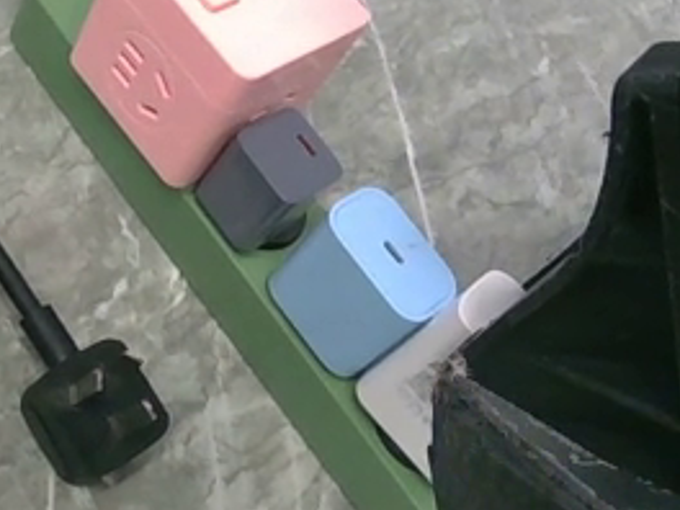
To make space for a caption beside the pink cube at pixel (220, 21), away from the green power strip at pixel (392, 498), should the image be padded on the right or left edge? left
To bring the green power strip at pixel (392, 498) horizontally closer to the black plug at pixel (94, 415), is moving it leftward in the image the wrong way? no
If the pink cube at pixel (220, 21) must leave the photo by the nearest side, which way does it travel, right or left? left
If a lidar swept both from the same distance, which of the pink cube at pixel (220, 21) or the black plug at pixel (94, 415) would it hit with fewer beams? the black plug
Suppose the image is rotated 180 degrees. Which of the green power strip at pixel (392, 498) or the pink cube at pixel (220, 21) would end up nearer the top edge? the green power strip
Suppose the image is cut down the middle and the two halves trade places. Would the black plug at pixel (94, 415) then sit in the right-hand half? yes
